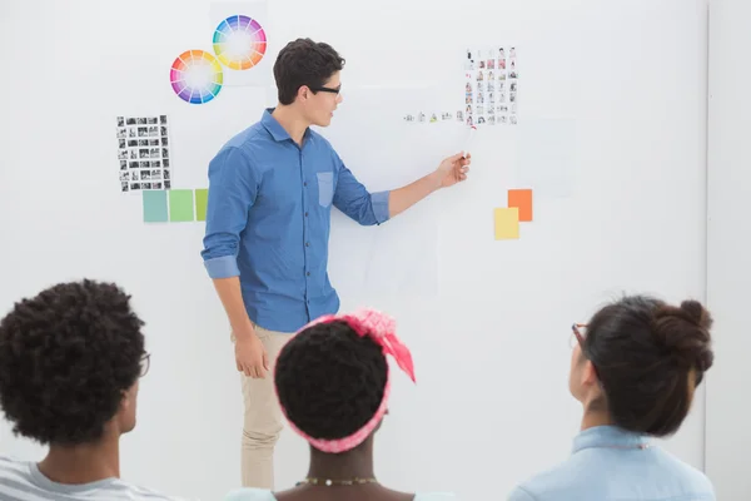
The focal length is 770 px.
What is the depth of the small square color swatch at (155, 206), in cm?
261.1
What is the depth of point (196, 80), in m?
2.56
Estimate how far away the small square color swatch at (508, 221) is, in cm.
263.1
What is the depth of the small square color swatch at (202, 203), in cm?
260.5
